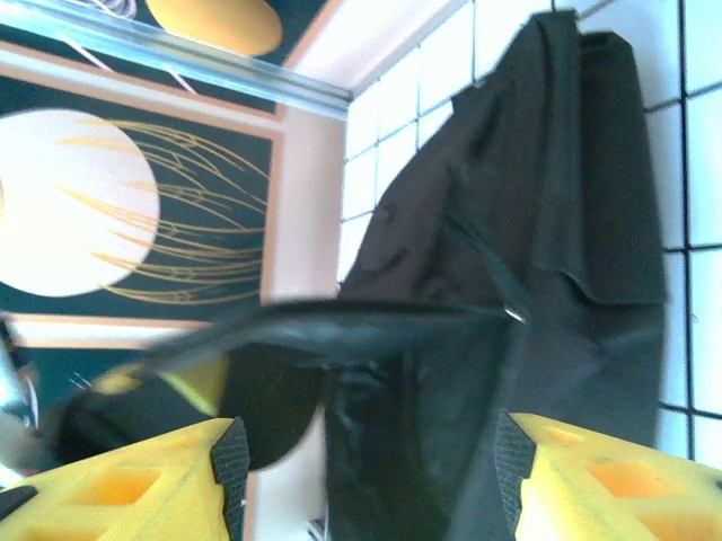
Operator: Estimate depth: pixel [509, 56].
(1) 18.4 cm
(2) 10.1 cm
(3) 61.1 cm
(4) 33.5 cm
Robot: 4
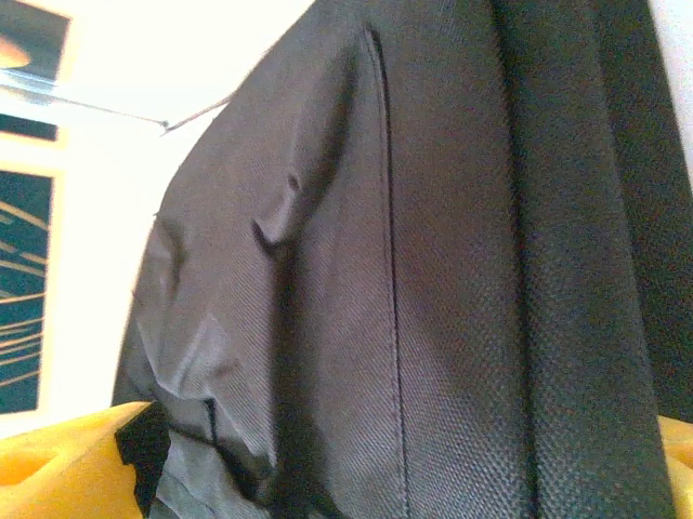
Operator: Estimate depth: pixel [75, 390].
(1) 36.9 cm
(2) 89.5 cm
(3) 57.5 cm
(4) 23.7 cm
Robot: 3
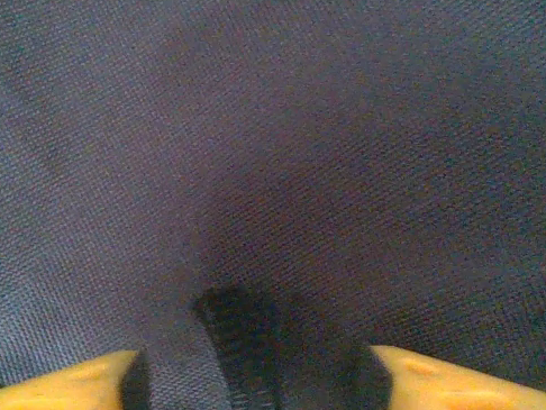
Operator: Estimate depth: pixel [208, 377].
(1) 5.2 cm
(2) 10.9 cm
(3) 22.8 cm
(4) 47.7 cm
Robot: 2
